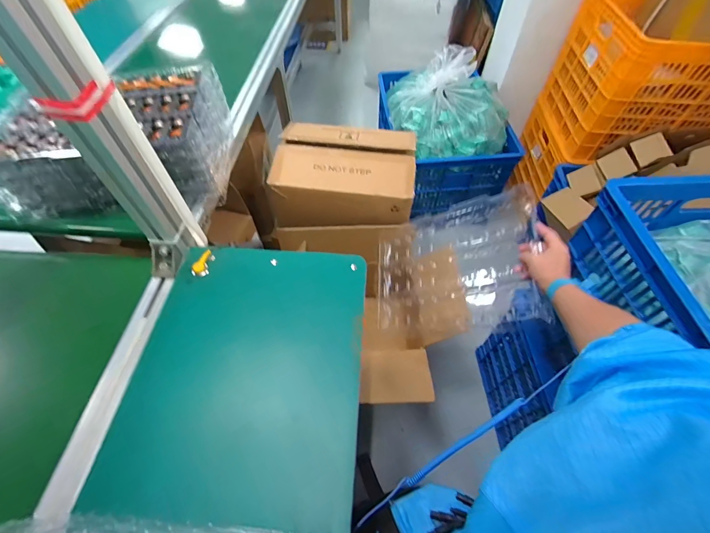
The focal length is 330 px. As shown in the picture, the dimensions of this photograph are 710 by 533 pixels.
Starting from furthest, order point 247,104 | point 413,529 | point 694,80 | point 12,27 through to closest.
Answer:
point 694,80 → point 247,104 → point 413,529 → point 12,27

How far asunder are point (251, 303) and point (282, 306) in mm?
52

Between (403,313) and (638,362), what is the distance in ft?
1.69

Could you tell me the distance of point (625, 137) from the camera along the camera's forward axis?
4.111 feet

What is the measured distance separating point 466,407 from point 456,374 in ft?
0.36

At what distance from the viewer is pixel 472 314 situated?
68.5cm

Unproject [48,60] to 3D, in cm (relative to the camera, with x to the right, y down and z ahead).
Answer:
(-28.2, -18.9, 30.2)

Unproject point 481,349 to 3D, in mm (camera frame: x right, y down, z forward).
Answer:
(473, 309, 1226)

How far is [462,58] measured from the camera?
1.31m

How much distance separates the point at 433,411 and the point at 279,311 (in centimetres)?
78.5

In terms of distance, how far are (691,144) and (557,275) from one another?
1.02 meters

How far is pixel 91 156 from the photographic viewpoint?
15.04 inches

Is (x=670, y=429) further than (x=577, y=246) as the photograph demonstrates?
No

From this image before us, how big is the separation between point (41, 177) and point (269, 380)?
52.4cm

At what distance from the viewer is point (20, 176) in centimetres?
55.8

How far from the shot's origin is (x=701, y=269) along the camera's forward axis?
610 millimetres

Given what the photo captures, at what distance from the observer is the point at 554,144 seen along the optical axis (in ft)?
4.90

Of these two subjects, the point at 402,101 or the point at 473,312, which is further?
the point at 402,101

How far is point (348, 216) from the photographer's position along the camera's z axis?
38.52 inches

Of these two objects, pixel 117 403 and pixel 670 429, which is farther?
pixel 117 403

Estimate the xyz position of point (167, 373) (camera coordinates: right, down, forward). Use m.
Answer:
(-0.273, 0.156, 0.475)

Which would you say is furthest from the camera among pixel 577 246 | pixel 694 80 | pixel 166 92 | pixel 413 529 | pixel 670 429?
pixel 694 80

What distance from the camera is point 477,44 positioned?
208.2 cm
